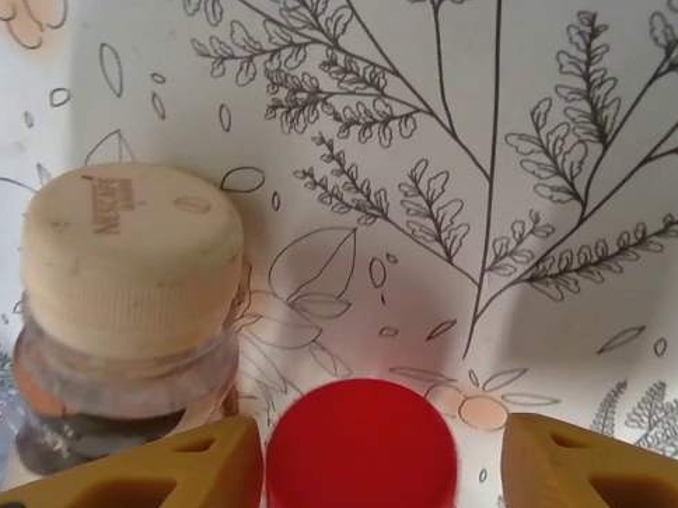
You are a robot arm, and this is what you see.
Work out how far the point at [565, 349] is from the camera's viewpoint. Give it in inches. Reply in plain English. About 3.7 inches.
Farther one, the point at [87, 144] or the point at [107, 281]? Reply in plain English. The point at [87, 144] is the farther one.
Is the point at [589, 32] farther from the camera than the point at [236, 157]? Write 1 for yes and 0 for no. 0
